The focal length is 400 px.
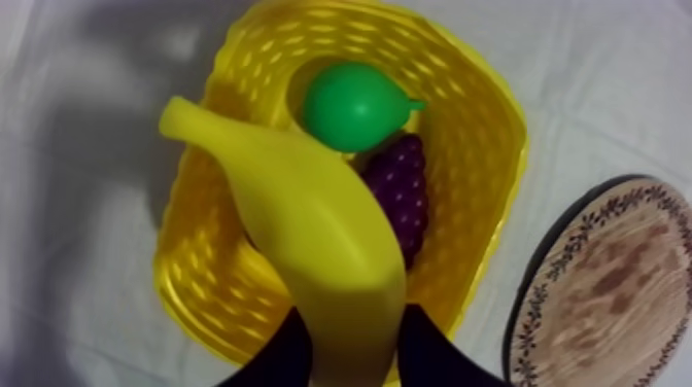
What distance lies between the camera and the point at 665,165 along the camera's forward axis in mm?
339

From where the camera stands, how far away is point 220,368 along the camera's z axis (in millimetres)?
350

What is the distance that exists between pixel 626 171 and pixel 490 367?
249mm

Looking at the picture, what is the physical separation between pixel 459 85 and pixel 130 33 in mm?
280

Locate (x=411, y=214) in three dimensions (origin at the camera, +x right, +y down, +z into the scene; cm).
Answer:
(4.6, 1.2, 28.0)

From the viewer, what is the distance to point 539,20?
31.0 centimetres

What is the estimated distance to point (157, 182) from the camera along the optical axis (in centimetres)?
31.9

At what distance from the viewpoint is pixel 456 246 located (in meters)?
0.260

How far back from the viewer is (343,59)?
0.879ft

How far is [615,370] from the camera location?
1.194ft

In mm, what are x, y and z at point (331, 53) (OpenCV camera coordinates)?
(-10, -100, 263)

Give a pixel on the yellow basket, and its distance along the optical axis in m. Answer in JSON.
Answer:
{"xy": [485, 144], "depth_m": 0.248}

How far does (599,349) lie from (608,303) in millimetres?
59

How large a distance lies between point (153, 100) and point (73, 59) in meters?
0.104

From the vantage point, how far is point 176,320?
21.7 centimetres

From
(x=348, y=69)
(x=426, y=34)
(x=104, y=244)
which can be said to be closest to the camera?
(x=426, y=34)

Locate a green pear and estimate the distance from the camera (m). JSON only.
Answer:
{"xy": [355, 106], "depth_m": 0.262}

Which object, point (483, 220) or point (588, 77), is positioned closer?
point (483, 220)

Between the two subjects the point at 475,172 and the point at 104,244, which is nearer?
the point at 475,172

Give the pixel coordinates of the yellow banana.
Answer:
[308,237]
